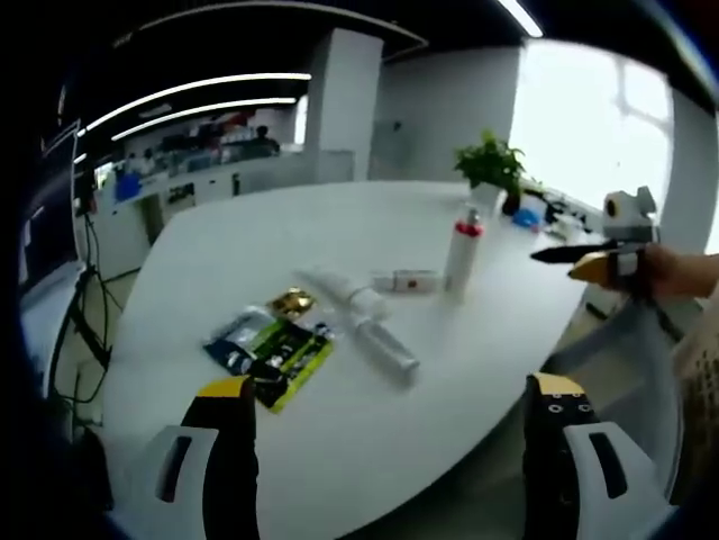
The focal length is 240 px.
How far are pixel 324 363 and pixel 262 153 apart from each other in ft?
12.688

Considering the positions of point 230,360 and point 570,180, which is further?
point 570,180

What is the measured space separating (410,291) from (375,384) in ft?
0.620

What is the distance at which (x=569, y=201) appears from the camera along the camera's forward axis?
1.235 metres

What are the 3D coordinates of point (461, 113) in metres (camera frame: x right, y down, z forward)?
(0.900, -1.860, 2.129)

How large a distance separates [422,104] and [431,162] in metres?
0.830

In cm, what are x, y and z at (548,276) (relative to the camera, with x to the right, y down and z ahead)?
(43.5, -0.3, 51.2)

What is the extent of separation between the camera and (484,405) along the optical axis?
22.4 centimetres

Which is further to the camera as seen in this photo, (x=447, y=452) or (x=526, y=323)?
(x=526, y=323)

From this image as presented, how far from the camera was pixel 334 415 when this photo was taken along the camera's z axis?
0.207m

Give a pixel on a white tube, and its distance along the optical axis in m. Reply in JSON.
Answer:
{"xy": [342, 291], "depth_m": 0.350}

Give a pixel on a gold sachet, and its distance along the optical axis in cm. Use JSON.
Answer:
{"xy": [293, 300], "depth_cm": 35.2}

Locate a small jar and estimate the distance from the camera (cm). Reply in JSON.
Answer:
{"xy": [407, 280], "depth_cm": 39.3}

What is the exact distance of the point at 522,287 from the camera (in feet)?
1.479

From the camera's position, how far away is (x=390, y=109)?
9.203ft

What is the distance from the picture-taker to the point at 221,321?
0.956ft

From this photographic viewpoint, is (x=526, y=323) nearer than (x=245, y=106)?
Yes

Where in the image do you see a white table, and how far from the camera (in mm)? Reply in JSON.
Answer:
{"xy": [337, 236], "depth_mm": 572}

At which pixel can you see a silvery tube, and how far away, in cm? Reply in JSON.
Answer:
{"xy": [385, 347], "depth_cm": 26.4}

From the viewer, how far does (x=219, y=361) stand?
0.760ft

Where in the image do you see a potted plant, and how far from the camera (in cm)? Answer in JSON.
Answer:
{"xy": [491, 169], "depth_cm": 87.9}

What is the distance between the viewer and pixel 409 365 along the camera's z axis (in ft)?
0.798

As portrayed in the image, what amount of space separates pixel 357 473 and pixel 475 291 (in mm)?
359
